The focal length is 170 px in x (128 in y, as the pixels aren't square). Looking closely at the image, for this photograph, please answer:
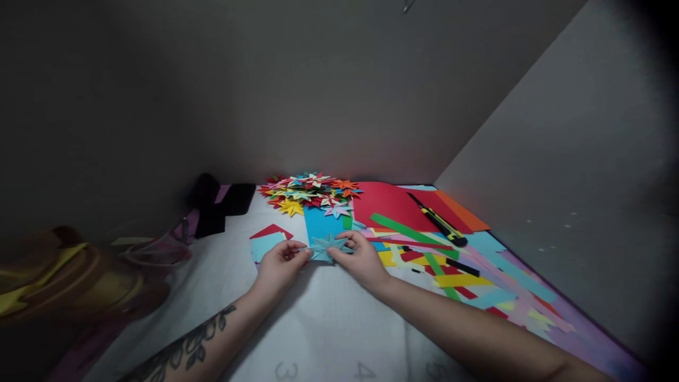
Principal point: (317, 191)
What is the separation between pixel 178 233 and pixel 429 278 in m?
0.56

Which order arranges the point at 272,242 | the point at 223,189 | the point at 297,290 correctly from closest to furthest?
1. the point at 297,290
2. the point at 272,242
3. the point at 223,189

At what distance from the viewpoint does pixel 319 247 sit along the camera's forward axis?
12.50 inches

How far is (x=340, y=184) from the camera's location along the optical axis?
1.724 ft

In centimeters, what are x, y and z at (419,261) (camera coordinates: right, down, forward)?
(21.4, 19.7, 35.1)

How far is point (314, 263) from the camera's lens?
0.34 meters

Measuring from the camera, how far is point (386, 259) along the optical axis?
0.35 m

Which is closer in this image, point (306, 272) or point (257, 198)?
point (306, 272)

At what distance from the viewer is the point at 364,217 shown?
0.45m

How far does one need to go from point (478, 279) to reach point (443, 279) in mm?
72

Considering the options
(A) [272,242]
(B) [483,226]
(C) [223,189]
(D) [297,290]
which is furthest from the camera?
(C) [223,189]

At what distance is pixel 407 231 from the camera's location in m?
0.41

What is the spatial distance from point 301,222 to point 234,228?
16.2 centimetres

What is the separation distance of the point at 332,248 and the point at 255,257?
16.3 cm

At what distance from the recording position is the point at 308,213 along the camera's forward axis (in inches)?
18.13

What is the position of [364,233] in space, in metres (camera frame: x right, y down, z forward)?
(0.114, 0.135, 0.403)

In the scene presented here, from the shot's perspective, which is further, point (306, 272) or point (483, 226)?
point (483, 226)

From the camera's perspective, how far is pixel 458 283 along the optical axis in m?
0.32

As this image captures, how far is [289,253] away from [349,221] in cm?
18.6

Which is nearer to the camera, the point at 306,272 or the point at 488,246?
the point at 306,272

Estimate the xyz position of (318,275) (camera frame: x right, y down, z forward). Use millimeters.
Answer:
(1, 218, 323)

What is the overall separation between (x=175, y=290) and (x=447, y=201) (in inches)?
28.47

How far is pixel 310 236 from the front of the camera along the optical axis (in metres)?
0.39
